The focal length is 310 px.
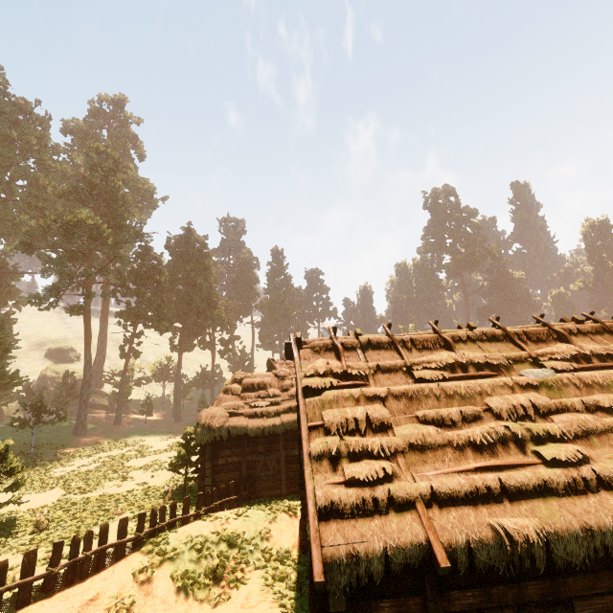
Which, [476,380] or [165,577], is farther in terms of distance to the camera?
[165,577]

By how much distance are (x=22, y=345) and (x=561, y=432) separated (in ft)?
300

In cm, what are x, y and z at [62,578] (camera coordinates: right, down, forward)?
(-725, 808, 912)

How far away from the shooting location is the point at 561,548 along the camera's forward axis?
18.0ft

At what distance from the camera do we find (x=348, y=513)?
5.89 meters

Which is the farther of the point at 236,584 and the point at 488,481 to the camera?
the point at 236,584

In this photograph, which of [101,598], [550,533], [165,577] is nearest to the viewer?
[550,533]

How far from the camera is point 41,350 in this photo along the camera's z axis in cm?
6719

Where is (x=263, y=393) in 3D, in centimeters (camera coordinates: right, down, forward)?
(-243, 494, 1747)

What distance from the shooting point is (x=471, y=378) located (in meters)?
8.97

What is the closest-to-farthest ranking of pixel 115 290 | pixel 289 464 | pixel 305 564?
pixel 305 564 < pixel 289 464 < pixel 115 290

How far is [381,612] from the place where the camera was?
5422 millimetres

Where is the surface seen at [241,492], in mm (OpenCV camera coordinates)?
(-3120, 8989, 14789)

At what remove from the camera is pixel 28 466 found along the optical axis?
24250 mm

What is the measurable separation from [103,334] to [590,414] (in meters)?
60.0

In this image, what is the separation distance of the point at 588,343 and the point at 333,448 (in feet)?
31.8

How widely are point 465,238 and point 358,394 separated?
79725mm

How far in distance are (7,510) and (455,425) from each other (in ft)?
69.4

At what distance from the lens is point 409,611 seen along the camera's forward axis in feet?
17.9

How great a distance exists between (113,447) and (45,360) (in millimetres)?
49812

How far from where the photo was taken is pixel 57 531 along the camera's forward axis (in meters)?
12.3

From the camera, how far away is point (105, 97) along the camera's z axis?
59031 mm

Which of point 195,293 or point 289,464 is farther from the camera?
point 195,293
